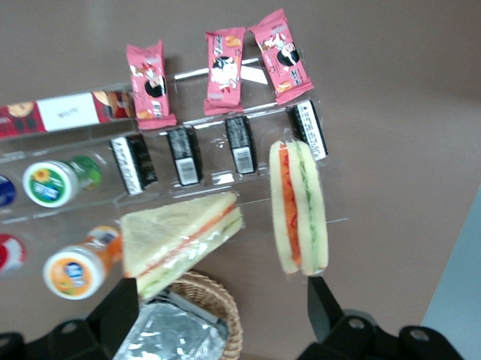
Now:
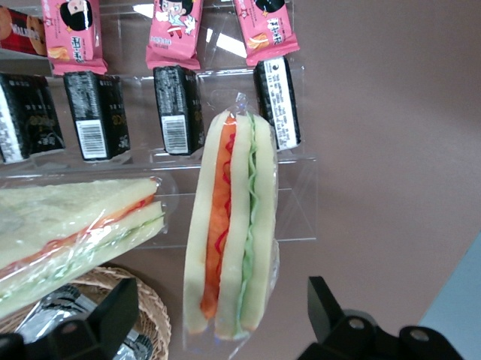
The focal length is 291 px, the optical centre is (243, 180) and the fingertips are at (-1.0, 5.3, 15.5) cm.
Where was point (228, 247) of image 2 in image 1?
[300, 224]
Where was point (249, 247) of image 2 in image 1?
[313, 222]
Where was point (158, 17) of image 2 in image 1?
[212, 80]
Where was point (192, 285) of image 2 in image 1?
[283, 248]
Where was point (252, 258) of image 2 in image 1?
[316, 227]
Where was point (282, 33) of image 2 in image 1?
[300, 78]
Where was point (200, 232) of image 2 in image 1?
[280, 217]
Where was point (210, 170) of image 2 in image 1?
[278, 179]
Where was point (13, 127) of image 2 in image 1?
[135, 170]
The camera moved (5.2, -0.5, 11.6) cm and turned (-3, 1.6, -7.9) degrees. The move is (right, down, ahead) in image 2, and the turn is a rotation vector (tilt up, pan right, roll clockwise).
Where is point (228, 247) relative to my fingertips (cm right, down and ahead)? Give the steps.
Same point in image 1: (300, 224)
Lens distortion: small
Without the rotation = (300, 224) rotated by (3, -1.6, 7.9) degrees = (286, 215)
Disparity in x = 286 − 228 = 58 px
Pixels from centre = 286 − 243 = 43 px
Depth = (focal length × move right − pixels from centre × move ahead) / disparity = (291 × 5.2 − 43 × 11.6) / 58 = (1513.2 − 498.8) / 58 = 1014.4 / 58 = 17.5 cm
Right of the camera = (x − centre x) × depth / focal length = (228 − 243) × 17.5 / 291 = -0.9 cm
Down from the camera = (y − centre y) × depth / focal length = (247 − 180) × 17.5 / 291 = 4.0 cm
From the fingertips = (right, down, depth) − fingertips = (-0.9, 4.0, 17.5) − (-1.0, 5.3, 15.5) = (0.1, -1.3, 2.0) cm
Would closing now pinch that exact spot? no
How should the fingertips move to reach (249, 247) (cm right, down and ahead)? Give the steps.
Same point in image 1: (313, 222)
Lens distortion: small
Without the rotation = (313, 222) rotated by (3, -1.6, 7.9) degrees = (299, 215)
Disparity in x = 299 − 249 = 50 px
Pixels from centre = 299 − 243 = 56 px
Depth = (focal length × move right − pixels from centre × move ahead) / disparity = (291 × 5.2 − 56 × 11.6) / 50 = (1513.2 − 649.6) / 50 = 863.6 / 50 = 17.3 cm
Right of the camera = (x − centre x) × depth / focal length = (249 − 243) × 17.3 / 291 = 0.4 cm
Down from the camera = (y − centre y) × depth / focal length = (247 − 180) × 17.3 / 291 = 4.0 cm
From the fingertips = (right, down, depth) − fingertips = (0.4, 4.0, 17.3) − (-1.0, 5.3, 15.5) = (1.4, -1.3, 1.8) cm
Would closing now pinch that exact spot? no
